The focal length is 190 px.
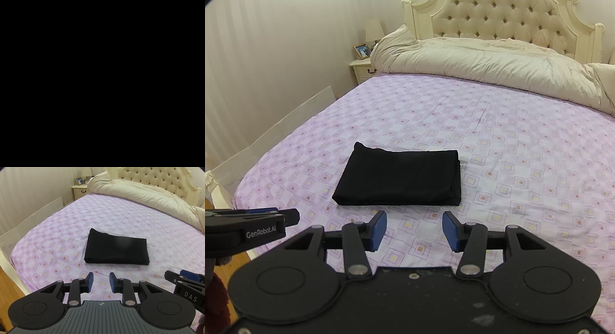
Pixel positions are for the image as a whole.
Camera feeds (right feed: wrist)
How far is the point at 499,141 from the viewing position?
20.56 inches

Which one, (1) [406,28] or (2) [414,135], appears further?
(1) [406,28]

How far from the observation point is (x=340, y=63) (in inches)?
63.81

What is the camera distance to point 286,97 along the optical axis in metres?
1.249

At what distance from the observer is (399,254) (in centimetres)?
33.4

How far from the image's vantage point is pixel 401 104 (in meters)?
0.756

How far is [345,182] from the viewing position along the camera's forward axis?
0.445m

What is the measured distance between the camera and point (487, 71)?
0.819 metres

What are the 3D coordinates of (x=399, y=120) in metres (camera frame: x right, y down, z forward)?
(-0.059, -0.188, 0.664)

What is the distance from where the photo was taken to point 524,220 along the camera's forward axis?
13.62 inches

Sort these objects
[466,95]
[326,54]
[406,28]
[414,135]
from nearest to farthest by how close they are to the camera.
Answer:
1. [414,135]
2. [466,95]
3. [406,28]
4. [326,54]

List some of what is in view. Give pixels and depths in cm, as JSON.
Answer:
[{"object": "cream duvet", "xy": [487, 64], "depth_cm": 81.4}, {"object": "purple patterned bed sheet", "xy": [525, 164], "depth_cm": 44.7}, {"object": "tufted headboard", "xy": [499, 23], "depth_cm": 105.8}]

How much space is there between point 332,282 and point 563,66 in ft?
3.812

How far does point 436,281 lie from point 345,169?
0.471 m

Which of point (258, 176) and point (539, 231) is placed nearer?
point (539, 231)

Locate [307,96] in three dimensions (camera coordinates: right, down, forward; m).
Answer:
(-0.976, -0.694, 1.433)

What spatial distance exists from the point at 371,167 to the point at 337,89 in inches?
64.27

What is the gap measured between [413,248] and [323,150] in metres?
0.460
